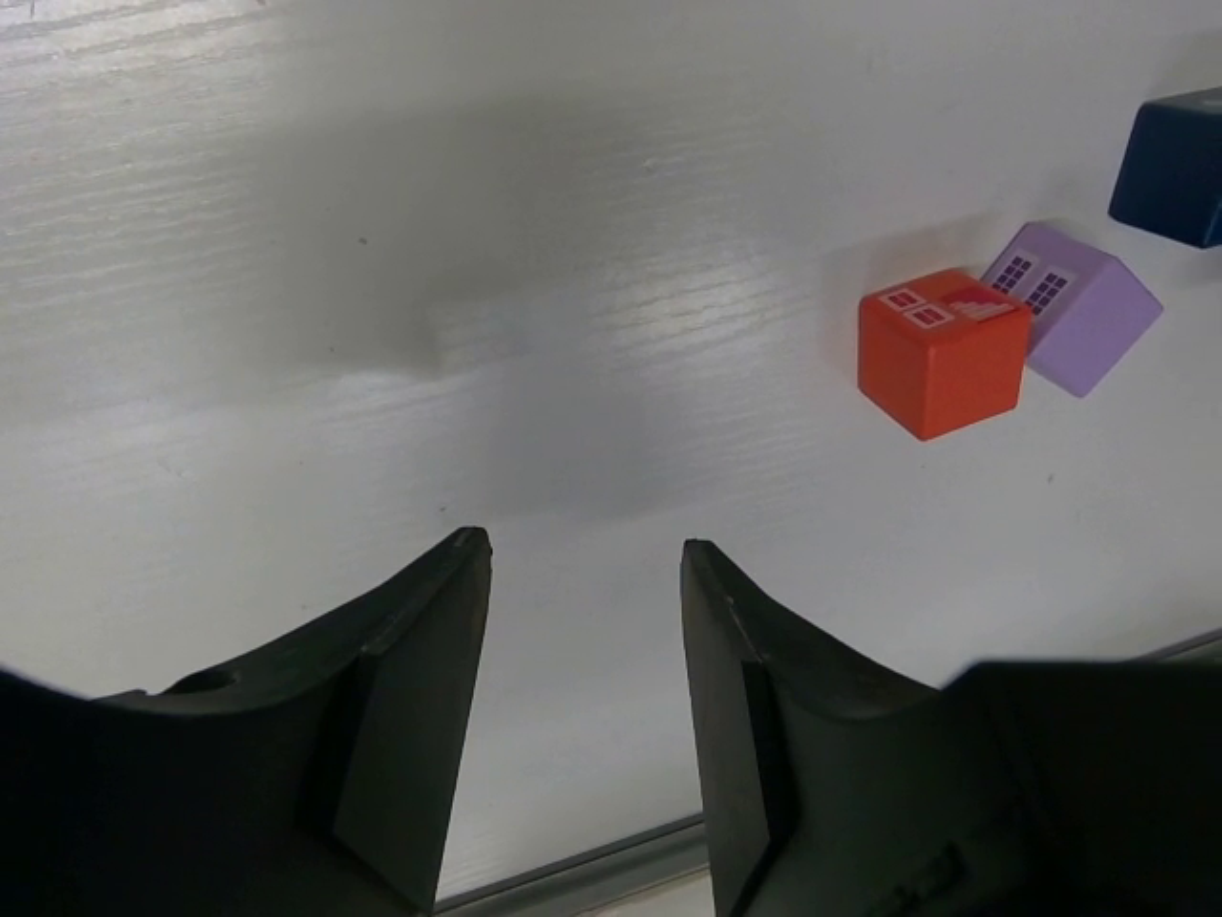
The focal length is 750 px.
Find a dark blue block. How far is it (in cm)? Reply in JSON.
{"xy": [1175, 170], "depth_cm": 18.5}
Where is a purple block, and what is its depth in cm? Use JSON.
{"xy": [1074, 308], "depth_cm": 18.2}
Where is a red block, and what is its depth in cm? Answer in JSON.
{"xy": [940, 348], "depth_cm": 17.6}
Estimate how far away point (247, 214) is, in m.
0.143
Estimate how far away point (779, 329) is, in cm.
19.5
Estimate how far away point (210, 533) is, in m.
0.177
